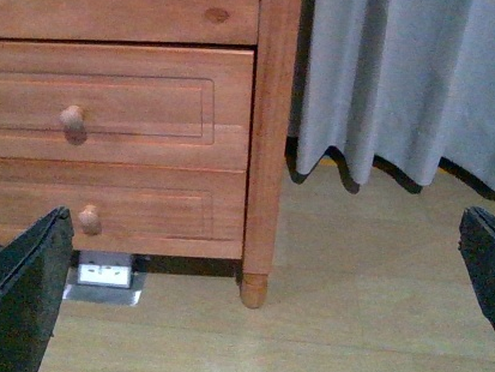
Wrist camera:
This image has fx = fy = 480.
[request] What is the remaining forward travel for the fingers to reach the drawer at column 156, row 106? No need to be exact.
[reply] about 0.38 metres
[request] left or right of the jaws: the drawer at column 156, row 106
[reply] left
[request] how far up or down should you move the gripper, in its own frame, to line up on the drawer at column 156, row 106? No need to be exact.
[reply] down 0.18 metres
